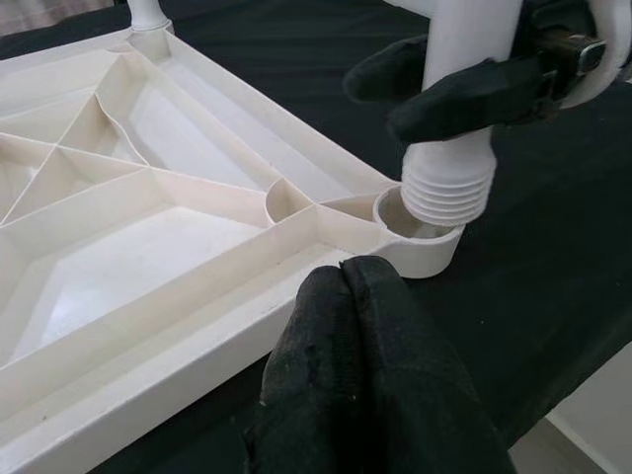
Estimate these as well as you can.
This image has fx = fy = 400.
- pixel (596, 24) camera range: 15.3 cm
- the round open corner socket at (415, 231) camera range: 23.7 cm
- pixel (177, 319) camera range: 20.1 cm
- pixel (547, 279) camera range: 23.6 cm
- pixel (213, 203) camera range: 26.3 cm
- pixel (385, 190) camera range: 24.0 cm
